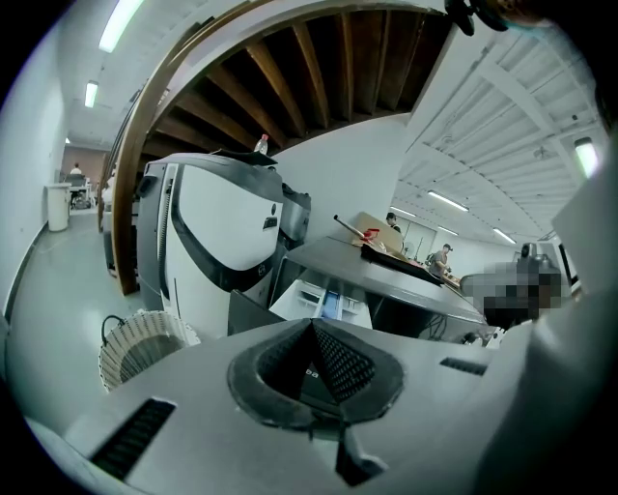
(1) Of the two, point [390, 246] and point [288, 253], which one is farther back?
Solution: Point [390, 246]
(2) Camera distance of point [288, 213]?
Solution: 1.150 m
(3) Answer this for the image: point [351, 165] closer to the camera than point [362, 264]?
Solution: Nope
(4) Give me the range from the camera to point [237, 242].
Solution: 0.479 m
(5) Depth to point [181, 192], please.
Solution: 0.385 m
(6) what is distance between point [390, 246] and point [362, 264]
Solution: 1.243 m
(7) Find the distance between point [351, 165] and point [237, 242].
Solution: 1.485 m
